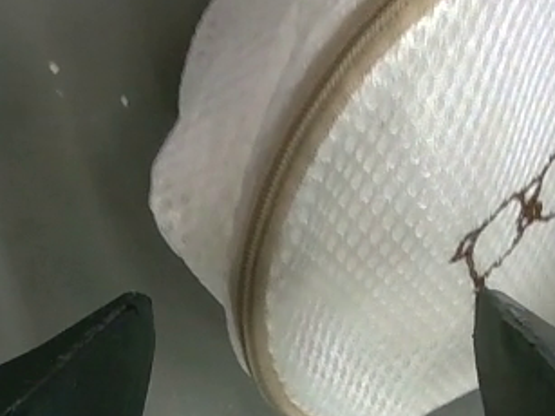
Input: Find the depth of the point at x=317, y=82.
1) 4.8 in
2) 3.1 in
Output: 1
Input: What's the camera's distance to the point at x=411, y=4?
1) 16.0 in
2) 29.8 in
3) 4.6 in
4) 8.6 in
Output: 3
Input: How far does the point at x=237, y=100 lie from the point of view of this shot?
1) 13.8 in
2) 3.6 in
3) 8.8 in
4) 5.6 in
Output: 4
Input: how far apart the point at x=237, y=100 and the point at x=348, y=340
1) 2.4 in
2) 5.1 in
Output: 1
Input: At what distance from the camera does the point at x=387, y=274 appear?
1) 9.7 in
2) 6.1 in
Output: 2
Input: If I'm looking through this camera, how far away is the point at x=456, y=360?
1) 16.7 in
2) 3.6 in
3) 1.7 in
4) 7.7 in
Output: 4
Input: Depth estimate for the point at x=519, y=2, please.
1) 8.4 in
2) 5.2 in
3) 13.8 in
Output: 2
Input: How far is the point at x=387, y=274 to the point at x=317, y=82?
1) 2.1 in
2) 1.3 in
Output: 1
